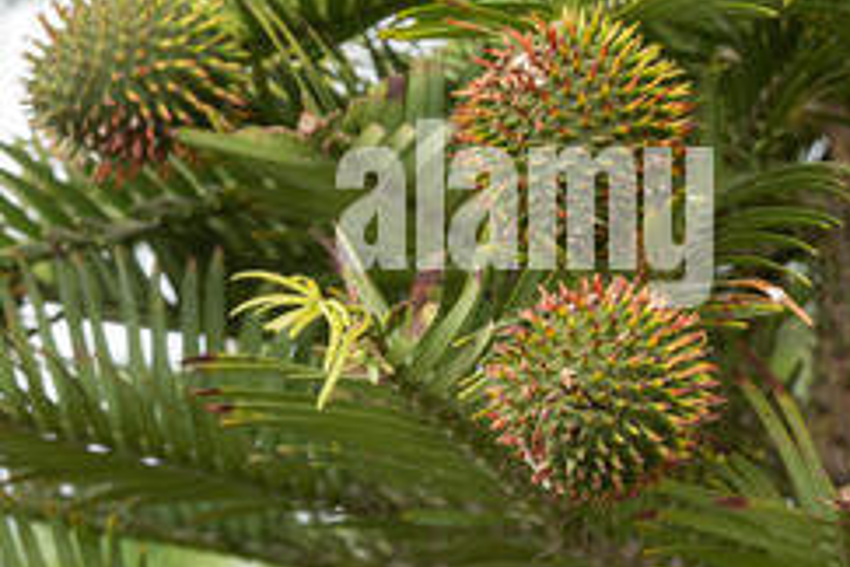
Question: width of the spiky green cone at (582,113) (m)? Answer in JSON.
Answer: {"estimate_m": 0.09}

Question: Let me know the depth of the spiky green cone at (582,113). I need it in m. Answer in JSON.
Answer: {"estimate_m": 1.26}

